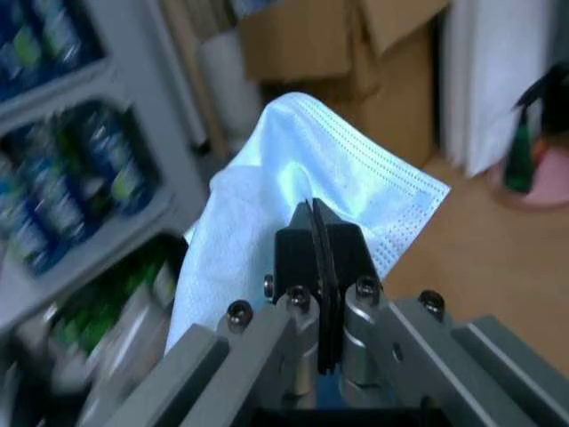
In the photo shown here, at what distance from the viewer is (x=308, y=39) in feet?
2.732

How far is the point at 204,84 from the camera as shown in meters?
1.609

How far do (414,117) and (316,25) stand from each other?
42.4 centimetres

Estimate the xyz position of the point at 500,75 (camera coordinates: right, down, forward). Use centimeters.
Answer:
(62.2, -29.9, 80.6)

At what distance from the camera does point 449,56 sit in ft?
2.906

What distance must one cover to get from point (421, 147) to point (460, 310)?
53.4 cm

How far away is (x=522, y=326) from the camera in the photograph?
57.8cm

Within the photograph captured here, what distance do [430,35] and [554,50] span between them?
0.489 meters

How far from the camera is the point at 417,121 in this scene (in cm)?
98.5

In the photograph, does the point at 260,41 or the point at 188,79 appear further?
the point at 188,79

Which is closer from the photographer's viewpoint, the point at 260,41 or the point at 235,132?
the point at 260,41

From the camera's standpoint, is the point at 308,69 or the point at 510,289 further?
the point at 308,69

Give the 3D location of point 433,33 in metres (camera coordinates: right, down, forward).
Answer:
(0.495, -0.446, 0.927)

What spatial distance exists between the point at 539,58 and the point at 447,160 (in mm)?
321

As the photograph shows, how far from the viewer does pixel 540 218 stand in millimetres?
735

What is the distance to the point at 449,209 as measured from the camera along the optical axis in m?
0.863

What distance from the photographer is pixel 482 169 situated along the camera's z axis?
918 millimetres
